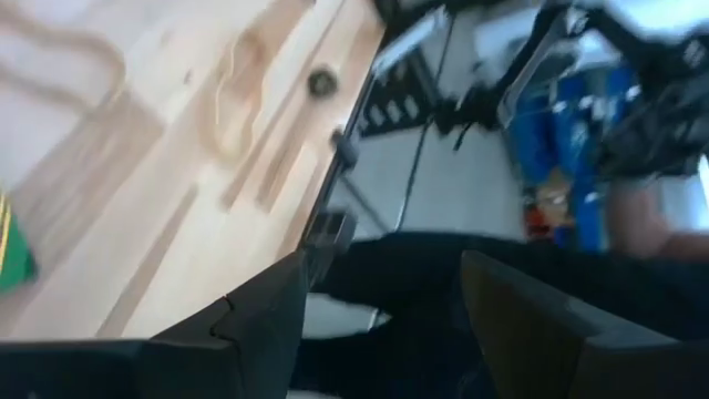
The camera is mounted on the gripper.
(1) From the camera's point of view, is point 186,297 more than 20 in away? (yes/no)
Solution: no
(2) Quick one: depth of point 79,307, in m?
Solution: About 0.239 m.
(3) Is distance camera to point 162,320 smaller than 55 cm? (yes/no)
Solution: yes
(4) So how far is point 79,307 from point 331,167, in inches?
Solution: Roughly 12.2 in in a straight line.
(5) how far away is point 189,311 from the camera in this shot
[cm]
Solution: Its depth is about 30.3 cm.
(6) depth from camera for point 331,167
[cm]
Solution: Roughly 48.2 cm.
